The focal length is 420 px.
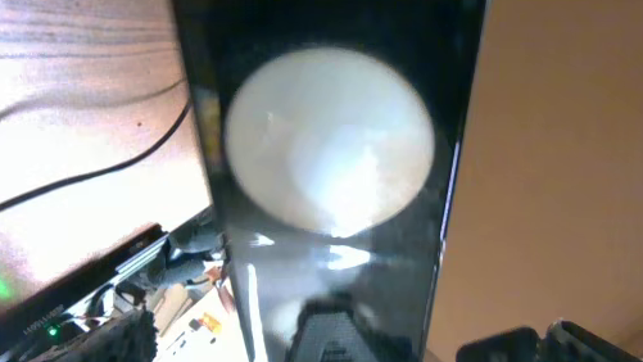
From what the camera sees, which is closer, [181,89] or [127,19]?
[127,19]

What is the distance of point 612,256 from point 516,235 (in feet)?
0.546

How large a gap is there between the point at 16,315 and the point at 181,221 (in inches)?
11.25

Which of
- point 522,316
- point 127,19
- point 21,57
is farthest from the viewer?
point 522,316

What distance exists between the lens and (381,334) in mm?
148

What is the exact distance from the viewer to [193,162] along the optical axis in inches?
21.90

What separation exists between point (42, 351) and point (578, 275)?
2.648ft

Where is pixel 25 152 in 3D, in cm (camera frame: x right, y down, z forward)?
(-18.9, -1.8, 28.3)

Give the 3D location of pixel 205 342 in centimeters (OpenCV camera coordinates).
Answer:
(-82.9, 116.9, 305.9)

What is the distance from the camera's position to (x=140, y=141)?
40.0 centimetres

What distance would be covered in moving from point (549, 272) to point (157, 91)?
0.720m

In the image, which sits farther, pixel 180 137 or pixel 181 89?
pixel 180 137

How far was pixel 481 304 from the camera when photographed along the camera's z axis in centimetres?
80.2

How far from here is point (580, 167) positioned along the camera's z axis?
0.672 metres

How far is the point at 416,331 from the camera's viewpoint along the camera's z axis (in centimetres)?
14.6

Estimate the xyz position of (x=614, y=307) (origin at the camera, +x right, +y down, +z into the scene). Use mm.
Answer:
(539, 233, 713)

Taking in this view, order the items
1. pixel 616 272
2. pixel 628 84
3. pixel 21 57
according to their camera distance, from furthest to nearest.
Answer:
pixel 616 272
pixel 628 84
pixel 21 57

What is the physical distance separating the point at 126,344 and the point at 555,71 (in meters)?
0.731

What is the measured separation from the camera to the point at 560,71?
646mm

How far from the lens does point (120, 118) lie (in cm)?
34.5

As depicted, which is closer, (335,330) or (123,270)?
(335,330)

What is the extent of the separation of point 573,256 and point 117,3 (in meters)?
0.775

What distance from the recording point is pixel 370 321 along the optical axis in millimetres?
146
